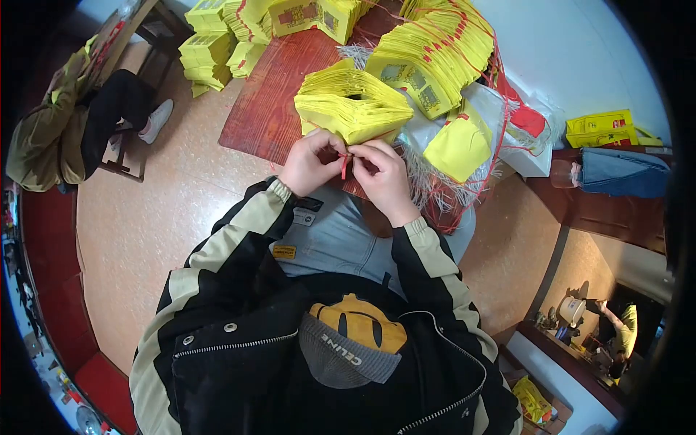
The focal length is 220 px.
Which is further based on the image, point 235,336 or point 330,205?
point 330,205

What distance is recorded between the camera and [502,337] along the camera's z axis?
40.96 inches

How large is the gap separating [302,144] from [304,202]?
155 millimetres

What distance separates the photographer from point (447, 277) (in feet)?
1.150

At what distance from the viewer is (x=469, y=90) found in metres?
0.430

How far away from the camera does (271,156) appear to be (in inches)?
17.47

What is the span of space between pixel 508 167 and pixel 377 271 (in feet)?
2.355

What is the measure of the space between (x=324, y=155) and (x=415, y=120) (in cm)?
24.4

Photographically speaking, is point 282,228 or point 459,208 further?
point 459,208

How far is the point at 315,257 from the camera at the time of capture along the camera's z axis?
0.444 meters

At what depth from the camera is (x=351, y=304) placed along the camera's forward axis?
12.31 inches

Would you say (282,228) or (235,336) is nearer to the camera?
(235,336)

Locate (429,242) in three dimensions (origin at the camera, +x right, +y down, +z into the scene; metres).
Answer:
(0.147, 0.038, 0.352)

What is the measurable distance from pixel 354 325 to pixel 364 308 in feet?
0.180

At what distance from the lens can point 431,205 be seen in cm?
47.7

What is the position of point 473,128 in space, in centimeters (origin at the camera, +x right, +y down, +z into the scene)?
(28.5, -19.7, 39.1)

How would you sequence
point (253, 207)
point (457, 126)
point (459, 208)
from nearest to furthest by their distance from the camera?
point (253, 207) < point (457, 126) < point (459, 208)

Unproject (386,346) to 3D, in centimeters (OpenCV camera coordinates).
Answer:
(5.1, 14.7, 22.2)

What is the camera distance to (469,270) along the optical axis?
100.5 cm

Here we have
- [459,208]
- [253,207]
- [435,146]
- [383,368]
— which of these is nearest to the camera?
[383,368]

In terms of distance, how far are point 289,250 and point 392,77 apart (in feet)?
1.424

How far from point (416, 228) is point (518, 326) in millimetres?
1482

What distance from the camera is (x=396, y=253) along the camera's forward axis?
0.391 meters
